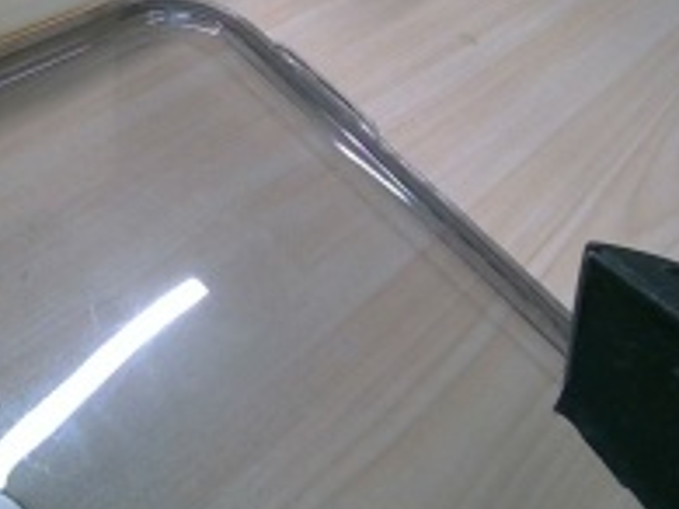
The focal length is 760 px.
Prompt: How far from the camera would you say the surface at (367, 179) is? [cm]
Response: 21.2

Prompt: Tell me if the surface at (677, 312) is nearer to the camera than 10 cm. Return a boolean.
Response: True

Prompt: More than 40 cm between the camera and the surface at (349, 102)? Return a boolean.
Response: False

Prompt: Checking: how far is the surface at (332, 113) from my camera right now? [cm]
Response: 21.9

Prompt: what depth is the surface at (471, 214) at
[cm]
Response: 22.0

